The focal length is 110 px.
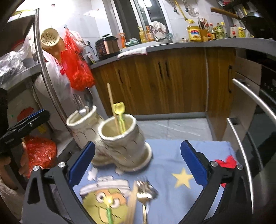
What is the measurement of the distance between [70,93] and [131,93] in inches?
23.91

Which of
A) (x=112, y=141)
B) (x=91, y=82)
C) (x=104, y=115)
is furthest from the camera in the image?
(x=104, y=115)

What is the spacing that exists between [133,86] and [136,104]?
204mm

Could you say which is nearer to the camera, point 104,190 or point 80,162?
point 80,162

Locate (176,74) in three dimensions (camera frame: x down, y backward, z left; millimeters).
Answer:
(-343, -858, -356)

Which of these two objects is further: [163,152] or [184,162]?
[163,152]

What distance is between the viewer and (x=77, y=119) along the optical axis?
243 millimetres

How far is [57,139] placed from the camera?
518 mm

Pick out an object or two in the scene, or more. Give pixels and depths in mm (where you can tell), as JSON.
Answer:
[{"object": "blue cloth", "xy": [172, 160], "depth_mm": 225}, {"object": "green stick", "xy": [109, 212]}, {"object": "long wooden chopstick", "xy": [112, 106]}]

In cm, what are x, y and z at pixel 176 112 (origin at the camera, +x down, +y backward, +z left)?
(-1.3, -107.6, -42.0)

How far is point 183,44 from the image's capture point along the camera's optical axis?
2.186 ft

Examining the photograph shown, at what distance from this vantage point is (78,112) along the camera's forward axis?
0.813 feet

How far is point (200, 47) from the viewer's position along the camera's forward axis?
647 millimetres

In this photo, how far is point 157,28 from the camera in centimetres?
90.9

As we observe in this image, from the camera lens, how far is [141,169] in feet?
0.76

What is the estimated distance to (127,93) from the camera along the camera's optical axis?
1.11m

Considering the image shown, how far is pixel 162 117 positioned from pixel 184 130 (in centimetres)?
30.3

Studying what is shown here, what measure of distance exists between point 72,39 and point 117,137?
3.586ft
